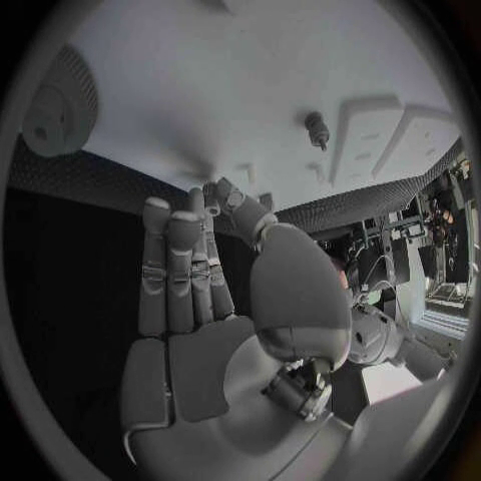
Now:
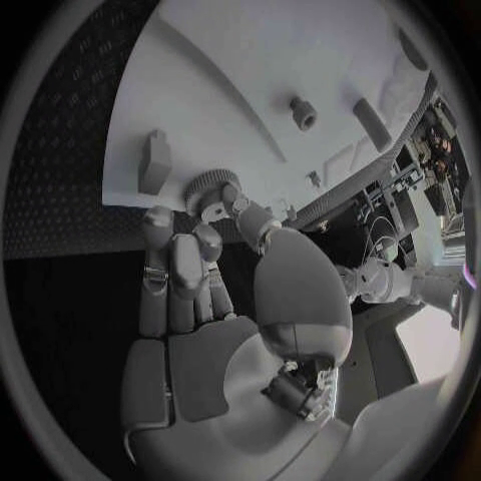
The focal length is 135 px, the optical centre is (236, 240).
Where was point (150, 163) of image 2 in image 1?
moved
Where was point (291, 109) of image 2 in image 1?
moved
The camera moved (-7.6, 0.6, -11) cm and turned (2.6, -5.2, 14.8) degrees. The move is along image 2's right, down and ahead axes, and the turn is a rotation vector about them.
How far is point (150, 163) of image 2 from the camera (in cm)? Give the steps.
Same point in image 1: it moved, so can't triangulate
Depth ≈ 5.3 cm
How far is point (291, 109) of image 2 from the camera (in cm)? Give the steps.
Same point in image 1: it moved, so can't triangulate
Depth ≈ 7.0 cm
